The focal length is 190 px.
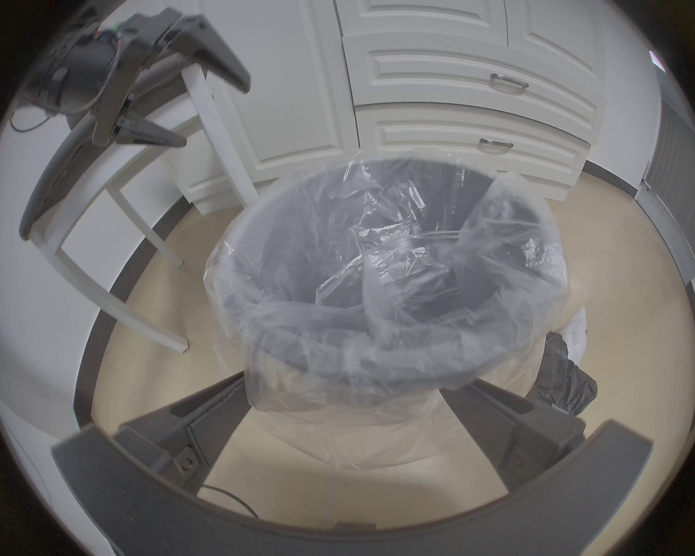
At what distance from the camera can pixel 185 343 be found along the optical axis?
344 mm

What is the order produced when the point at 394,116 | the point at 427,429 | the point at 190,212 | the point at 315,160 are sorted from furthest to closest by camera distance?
the point at 190,212 > the point at 315,160 > the point at 394,116 > the point at 427,429

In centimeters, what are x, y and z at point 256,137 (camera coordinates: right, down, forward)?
(-28.2, -43.4, 46.0)

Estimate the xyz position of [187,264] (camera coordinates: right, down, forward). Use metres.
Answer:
(-0.566, -0.050, 0.538)

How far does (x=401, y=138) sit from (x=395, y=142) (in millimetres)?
20

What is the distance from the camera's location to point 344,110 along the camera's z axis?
39.1 centimetres

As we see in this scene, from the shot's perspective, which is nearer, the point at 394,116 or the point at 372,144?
the point at 394,116

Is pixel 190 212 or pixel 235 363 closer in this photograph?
pixel 235 363

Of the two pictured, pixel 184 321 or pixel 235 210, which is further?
pixel 235 210

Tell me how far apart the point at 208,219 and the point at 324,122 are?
651mm

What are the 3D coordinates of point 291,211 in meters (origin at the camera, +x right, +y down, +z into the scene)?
(-0.054, -0.064, 0.170)

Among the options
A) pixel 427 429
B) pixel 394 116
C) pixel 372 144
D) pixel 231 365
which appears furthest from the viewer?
pixel 372 144

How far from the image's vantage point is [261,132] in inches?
17.58

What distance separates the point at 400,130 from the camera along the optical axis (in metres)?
0.416

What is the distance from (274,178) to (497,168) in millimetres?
738

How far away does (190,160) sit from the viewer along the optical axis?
0.511 m

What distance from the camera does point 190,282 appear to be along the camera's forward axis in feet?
1.572

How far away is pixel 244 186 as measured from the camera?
0.828 ft

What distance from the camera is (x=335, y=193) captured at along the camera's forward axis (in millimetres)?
189

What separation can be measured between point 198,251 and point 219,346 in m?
0.425

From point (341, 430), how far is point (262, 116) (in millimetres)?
750

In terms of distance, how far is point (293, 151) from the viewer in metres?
0.501

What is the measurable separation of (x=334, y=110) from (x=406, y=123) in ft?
0.638
